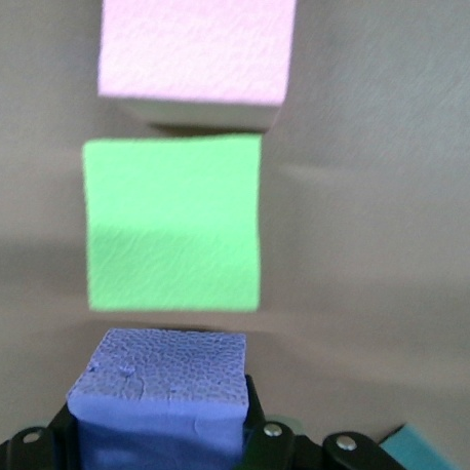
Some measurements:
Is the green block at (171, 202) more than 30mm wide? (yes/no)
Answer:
yes
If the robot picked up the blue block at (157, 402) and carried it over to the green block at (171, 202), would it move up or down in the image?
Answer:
up
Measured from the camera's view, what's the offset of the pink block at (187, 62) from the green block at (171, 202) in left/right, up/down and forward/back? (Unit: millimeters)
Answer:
right: 5 / up: 42 / back: 13
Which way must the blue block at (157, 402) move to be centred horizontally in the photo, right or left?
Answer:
right
